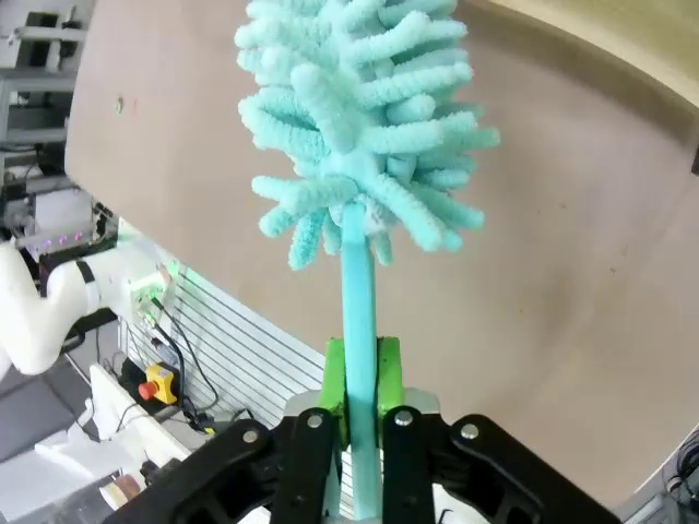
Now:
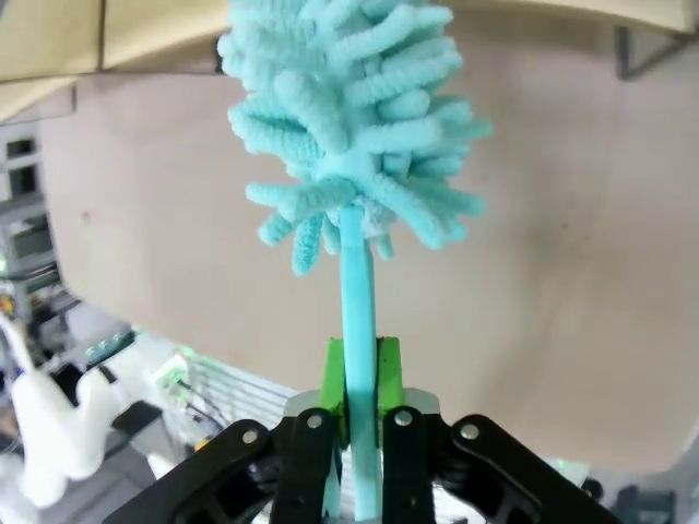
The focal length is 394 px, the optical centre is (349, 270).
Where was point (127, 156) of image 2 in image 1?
[198, 55]
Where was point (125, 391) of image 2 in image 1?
[97, 294]
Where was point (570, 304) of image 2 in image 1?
[593, 333]
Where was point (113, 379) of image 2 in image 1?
[90, 278]
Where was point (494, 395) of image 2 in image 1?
[497, 394]
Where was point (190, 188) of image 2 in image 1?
hidden
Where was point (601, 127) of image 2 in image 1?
[668, 200]
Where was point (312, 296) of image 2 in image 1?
hidden
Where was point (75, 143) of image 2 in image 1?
[137, 25]
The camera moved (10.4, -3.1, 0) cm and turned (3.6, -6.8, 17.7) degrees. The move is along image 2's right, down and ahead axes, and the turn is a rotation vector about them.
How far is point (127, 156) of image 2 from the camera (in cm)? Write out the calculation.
Same point in image 1: (198, 55)
Lens distortion: too large to triangulate
Depth ≈ 52.0 cm
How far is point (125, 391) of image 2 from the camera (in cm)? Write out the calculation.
Same point in image 1: (97, 294)
Lens distortion: too large to triangulate
Depth ≈ 72.5 cm
